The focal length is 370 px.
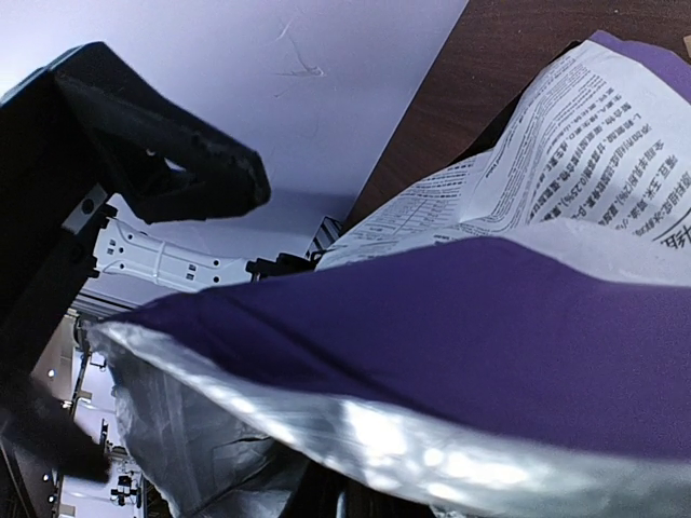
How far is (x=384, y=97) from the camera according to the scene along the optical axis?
1.775ft

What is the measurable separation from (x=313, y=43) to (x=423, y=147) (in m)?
0.232

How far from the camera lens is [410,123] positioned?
1.629ft

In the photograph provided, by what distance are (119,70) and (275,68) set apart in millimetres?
467

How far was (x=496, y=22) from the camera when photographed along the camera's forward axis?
0.390 m

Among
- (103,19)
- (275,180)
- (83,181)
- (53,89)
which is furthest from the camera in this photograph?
(275,180)

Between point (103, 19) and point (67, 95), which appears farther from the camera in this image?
point (103, 19)

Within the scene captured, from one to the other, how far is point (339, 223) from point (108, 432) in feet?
11.153

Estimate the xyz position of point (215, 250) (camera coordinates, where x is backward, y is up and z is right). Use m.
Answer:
(-0.642, 0.010, -0.248)

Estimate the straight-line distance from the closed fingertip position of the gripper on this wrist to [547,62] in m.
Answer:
0.392

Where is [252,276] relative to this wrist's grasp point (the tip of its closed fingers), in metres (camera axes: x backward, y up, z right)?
(-0.288, 0.033, -0.107)

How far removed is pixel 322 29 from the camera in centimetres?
47.3

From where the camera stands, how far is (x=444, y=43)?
1.578ft

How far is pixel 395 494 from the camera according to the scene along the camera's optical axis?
0.205 ft

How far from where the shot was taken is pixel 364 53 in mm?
502

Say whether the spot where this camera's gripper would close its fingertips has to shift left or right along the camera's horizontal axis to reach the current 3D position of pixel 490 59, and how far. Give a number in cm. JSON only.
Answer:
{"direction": "right", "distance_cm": 17.0}

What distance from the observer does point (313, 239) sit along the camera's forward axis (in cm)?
66.2

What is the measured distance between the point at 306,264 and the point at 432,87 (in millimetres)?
305

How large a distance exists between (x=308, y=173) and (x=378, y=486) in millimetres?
561

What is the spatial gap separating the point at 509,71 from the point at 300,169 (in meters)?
0.355

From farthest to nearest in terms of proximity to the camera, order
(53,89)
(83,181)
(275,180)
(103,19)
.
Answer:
(275,180) > (103,19) > (83,181) > (53,89)

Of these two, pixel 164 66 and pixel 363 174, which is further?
pixel 363 174

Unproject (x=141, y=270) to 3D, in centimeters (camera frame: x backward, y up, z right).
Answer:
(-36.0, -1.5, -23.1)

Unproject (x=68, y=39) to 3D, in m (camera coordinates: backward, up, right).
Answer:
(-0.356, 0.316, -0.411)

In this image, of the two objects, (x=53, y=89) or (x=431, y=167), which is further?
(x=431, y=167)

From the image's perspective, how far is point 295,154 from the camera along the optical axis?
1.859 feet
